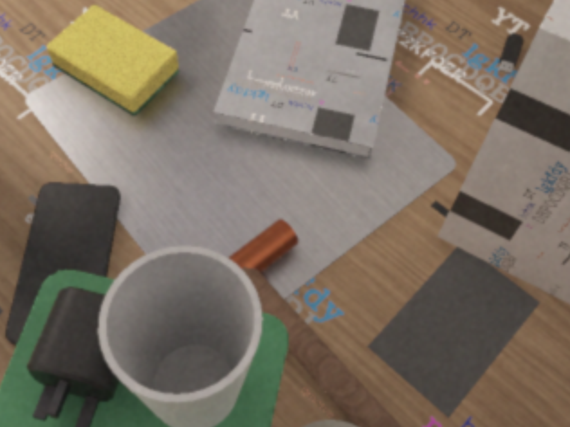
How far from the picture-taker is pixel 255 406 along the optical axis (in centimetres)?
38.9

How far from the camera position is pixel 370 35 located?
2.383 ft

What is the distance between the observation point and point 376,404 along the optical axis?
0.553 meters

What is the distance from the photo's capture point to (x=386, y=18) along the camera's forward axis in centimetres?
73.8

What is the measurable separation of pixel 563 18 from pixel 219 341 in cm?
26.3

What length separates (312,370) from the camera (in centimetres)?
56.6

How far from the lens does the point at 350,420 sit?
556mm

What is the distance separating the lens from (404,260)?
63.6 centimetres

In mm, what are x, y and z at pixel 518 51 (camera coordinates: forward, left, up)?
(741, -233, 162)

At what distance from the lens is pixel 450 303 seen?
62.0 centimetres

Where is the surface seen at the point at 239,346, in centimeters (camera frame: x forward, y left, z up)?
(36.0, 2.2, -6.3)
